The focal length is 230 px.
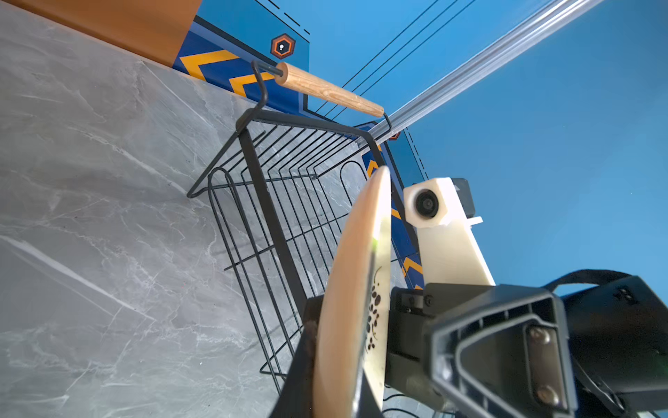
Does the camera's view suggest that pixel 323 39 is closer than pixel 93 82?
No

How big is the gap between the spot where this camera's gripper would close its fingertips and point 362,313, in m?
0.035

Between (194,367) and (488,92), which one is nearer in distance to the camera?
(194,367)

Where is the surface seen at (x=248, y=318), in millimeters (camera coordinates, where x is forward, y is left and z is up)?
(309, 102, -139)

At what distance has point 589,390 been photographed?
0.152 metres

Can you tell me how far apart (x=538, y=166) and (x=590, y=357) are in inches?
21.84

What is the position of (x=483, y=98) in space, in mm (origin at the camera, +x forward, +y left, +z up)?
(624, -422, 265)

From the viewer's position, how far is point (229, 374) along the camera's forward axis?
27.0 centimetres

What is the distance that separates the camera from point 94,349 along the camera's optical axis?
201 mm

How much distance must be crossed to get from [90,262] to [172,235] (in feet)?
0.237

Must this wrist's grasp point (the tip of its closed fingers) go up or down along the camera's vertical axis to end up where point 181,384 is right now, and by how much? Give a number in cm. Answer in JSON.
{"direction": "down", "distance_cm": 11.8}

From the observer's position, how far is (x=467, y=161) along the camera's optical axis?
64.8 cm

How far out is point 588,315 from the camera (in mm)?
165

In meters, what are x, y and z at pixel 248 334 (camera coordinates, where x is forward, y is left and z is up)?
(0.301, 0.099, -0.156)

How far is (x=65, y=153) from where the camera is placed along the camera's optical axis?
0.764 ft

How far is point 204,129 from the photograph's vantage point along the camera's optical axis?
362 millimetres

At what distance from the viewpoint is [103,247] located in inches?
9.03

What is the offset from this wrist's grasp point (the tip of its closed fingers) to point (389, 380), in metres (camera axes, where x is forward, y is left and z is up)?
(0.071, -0.046, -0.065)

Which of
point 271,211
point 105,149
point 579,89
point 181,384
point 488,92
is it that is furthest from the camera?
point 488,92

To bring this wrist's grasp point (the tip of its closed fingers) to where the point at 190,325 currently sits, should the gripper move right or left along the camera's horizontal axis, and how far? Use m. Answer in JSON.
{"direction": "left", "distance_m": 0.149}

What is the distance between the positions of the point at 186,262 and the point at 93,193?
0.111 metres

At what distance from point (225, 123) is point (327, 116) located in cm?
32.1

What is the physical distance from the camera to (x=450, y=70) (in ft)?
2.072

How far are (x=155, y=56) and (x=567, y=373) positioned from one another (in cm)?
52.8

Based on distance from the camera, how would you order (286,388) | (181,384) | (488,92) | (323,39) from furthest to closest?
(488,92), (323,39), (181,384), (286,388)

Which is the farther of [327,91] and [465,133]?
[465,133]

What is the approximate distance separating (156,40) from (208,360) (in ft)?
1.344
